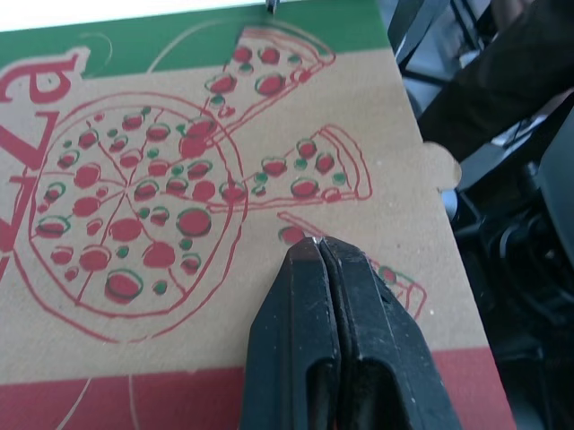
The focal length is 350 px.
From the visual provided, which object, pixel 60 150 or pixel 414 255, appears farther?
pixel 60 150

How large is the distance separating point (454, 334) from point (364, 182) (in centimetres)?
5.0

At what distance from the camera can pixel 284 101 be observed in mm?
131

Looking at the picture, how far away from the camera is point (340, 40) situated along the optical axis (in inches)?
5.54

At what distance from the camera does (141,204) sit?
11.6 cm

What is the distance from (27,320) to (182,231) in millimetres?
49

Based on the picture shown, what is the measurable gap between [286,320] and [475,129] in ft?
3.082

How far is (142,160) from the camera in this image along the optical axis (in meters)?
0.124

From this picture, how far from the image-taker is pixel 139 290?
0.100 meters

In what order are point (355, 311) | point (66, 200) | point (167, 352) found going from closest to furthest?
point (355, 311)
point (167, 352)
point (66, 200)

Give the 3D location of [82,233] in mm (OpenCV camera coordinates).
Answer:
(-65, 5, 112)

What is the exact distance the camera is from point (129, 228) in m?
0.111

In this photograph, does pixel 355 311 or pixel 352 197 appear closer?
pixel 355 311

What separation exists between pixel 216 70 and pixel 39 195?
0.079 meters

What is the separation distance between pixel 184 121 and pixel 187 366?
86 mm

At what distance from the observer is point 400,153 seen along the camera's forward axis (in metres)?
0.117

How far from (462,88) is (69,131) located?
0.908 m

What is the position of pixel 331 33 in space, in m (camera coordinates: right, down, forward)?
(0.017, -0.075, 0.142)

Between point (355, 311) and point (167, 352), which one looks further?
point (167, 352)

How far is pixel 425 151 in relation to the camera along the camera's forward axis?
4.60 inches

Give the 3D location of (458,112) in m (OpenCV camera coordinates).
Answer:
(0.412, -0.258, 0.856)

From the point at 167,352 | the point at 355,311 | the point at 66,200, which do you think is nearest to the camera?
the point at 355,311

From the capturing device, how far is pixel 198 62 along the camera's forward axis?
0.466 feet
